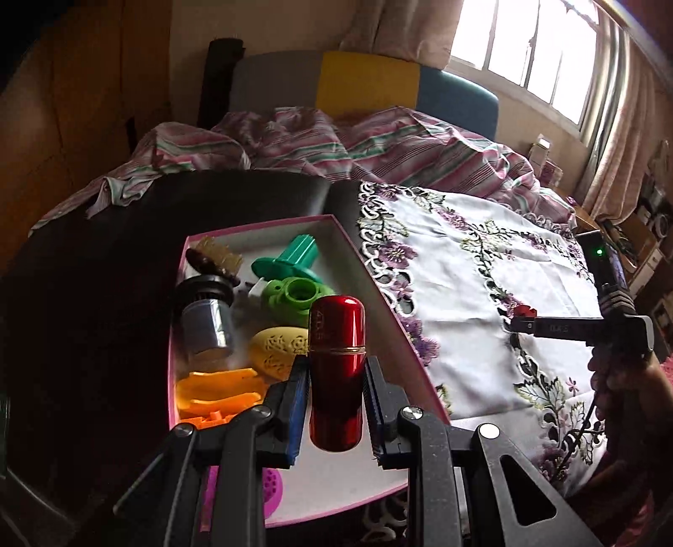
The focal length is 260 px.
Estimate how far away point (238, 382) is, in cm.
17.3
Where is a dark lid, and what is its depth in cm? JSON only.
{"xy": [204, 286], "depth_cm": 19.4}
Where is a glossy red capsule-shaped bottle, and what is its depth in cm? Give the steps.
Location: (337, 370)
Edge pixels: (310, 373), (363, 373)
Size in pixels = 363 - 310 = 53 px
Physical size: about 2.3 cm
Depth = focal length * physical size / size in pixels = 260 * 2.3 / 53 = 11.3 cm
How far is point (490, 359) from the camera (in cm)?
23.4
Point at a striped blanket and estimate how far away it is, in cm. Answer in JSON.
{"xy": [379, 147], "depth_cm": 65.1}
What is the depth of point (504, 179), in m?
0.561
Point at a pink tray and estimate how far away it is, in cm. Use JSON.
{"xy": [378, 336], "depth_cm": 23.4}
